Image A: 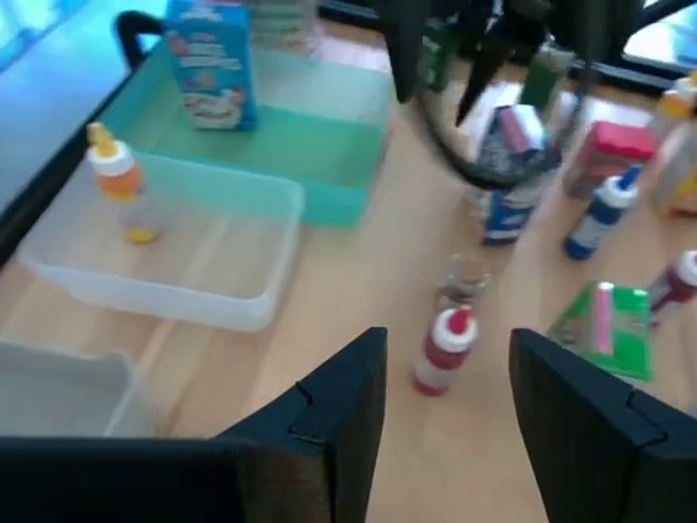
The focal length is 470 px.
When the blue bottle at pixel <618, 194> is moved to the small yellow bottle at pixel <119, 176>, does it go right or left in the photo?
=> left
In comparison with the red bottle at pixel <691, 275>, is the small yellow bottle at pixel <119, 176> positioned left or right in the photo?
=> left
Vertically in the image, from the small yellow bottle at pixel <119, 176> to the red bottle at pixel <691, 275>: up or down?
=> down
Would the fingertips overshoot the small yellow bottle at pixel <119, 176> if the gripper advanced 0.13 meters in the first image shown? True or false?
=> false
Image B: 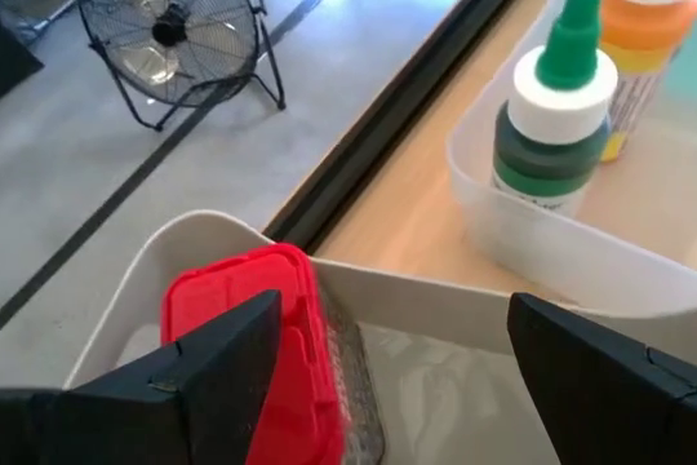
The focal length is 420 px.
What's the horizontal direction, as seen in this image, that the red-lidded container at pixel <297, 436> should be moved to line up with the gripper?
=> right
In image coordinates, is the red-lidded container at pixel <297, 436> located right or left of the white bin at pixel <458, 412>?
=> left
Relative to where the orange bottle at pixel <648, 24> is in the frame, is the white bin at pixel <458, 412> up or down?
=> down
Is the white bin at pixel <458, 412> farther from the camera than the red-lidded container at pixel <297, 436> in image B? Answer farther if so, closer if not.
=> farther
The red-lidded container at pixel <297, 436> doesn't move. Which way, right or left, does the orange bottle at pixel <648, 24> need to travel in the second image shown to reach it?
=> left
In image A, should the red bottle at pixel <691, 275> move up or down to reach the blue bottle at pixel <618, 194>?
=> up
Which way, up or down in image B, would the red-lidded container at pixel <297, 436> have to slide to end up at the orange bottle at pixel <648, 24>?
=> up
